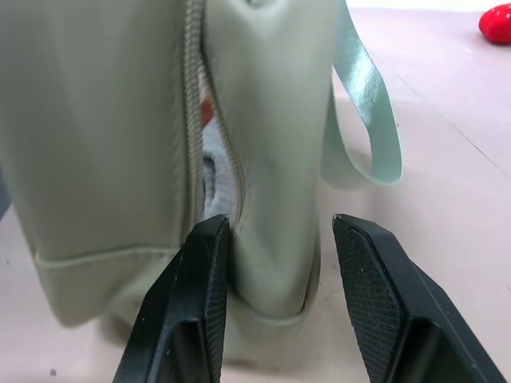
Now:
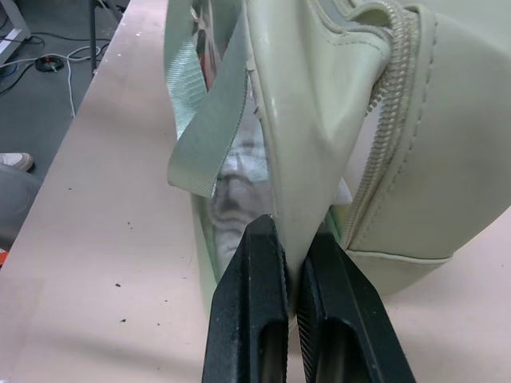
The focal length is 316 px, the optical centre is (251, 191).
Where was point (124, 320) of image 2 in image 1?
out of view
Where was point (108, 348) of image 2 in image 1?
out of view
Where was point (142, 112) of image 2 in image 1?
hidden
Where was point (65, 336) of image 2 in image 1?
out of view
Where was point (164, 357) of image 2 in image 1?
out of view
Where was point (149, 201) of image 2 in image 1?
hidden
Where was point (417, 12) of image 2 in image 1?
out of view
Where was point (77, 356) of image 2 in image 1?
out of view
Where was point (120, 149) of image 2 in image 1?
hidden
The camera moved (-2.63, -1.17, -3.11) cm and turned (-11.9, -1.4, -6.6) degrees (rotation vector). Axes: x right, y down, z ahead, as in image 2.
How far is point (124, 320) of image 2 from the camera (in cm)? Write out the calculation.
In image 1: out of view, so can't triangulate
Depth by eye: about 16.6 cm
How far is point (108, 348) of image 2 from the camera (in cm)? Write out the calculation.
In image 1: out of view, so can't triangulate
Depth by eye: about 15.8 cm
